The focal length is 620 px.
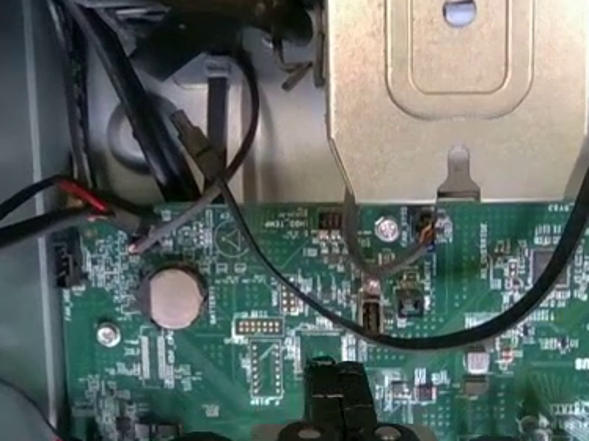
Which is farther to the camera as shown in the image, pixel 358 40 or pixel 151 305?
pixel 151 305

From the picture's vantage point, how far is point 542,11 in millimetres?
112

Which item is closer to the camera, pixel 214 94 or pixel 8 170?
pixel 8 170

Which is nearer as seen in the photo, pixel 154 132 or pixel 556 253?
pixel 556 253

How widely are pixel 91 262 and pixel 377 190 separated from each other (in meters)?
0.128

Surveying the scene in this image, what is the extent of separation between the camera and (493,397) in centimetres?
20.6

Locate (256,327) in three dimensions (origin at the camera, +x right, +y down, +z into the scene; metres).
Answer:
(-0.013, 0.036, 0.209)

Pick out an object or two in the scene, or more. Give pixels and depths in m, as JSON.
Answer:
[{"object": "folded metal bracket", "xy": [457, 8], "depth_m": 0.113}]

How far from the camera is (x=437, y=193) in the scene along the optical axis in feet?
0.383

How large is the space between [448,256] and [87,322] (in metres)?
0.124

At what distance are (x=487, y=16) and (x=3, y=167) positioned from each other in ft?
0.457

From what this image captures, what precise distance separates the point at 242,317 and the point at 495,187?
0.115 metres

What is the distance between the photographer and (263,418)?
0.213 meters

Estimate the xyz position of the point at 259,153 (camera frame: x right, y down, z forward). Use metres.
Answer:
(-0.012, -0.024, 0.215)

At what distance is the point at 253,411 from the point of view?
0.213 metres

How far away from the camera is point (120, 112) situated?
218 millimetres

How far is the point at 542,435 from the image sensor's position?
20.7 centimetres

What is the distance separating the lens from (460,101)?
11.4 cm
